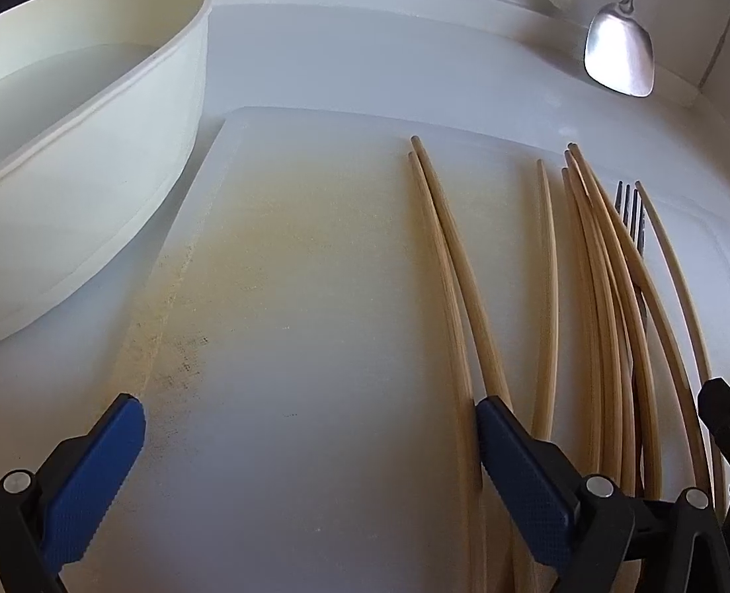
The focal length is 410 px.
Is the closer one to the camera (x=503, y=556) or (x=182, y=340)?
(x=503, y=556)

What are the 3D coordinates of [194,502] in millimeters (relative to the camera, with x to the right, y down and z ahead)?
(-46, 60, 97)

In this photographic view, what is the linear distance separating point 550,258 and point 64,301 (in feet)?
0.664

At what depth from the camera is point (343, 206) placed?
0.164 meters

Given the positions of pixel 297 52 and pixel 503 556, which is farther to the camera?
pixel 297 52

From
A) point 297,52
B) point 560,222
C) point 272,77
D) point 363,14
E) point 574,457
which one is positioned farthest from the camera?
point 363,14

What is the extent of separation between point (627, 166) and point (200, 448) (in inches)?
12.34

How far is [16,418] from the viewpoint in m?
0.101

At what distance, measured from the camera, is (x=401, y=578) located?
9.4 centimetres

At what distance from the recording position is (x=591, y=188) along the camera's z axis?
17.3 centimetres

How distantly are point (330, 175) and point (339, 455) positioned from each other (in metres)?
0.117

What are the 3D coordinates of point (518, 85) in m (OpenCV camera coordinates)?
(0.131, -0.168, 0.282)

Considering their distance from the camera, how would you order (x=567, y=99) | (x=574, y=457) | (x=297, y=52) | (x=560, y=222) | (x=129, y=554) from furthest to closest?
(x=567, y=99) → (x=297, y=52) → (x=560, y=222) → (x=574, y=457) → (x=129, y=554)

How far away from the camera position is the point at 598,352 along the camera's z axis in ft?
0.445

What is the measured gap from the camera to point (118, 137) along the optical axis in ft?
0.330

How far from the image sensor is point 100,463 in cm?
7.2

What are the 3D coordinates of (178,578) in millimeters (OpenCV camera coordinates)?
(-48, 80, 84)

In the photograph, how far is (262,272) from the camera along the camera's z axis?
0.142 m

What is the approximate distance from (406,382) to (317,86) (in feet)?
0.640

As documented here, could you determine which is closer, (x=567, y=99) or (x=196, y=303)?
(x=196, y=303)

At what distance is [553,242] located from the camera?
0.166 meters

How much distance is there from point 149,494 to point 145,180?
0.360ft

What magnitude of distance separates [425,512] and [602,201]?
0.510 ft
